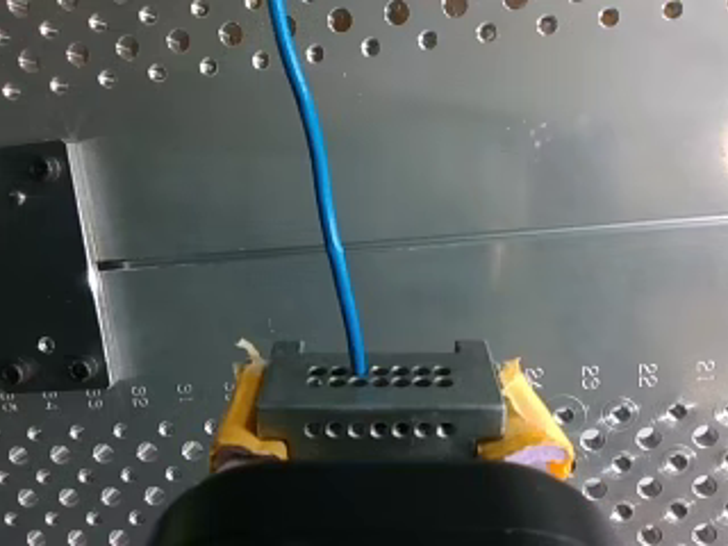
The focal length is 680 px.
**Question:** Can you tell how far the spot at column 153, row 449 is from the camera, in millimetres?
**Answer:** About 289 millimetres.

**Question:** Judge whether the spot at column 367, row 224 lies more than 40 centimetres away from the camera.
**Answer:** no

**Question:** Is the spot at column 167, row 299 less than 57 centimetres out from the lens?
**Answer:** yes

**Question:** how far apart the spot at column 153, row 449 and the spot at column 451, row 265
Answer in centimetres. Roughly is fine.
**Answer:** About 15 centimetres, straight-line.

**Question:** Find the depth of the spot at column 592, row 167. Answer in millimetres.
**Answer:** Its depth is about 240 millimetres.

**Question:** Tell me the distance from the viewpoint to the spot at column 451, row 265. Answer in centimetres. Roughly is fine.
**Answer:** 25 centimetres from the camera.

